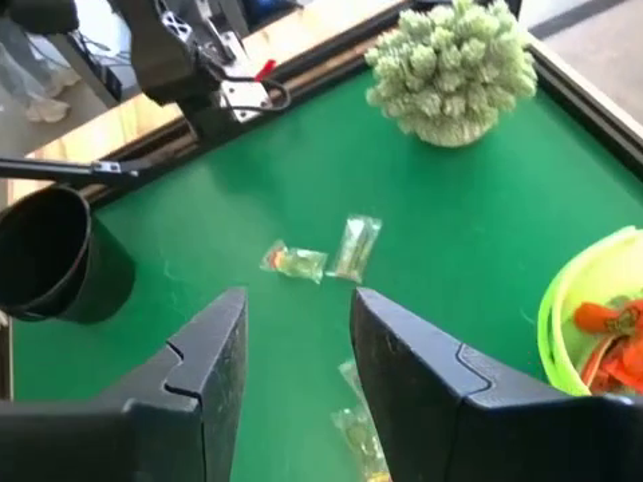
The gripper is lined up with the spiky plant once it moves 15.1 centimetres to the right and 6.6 centimetres up.
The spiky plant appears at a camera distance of 38.3 centimetres.
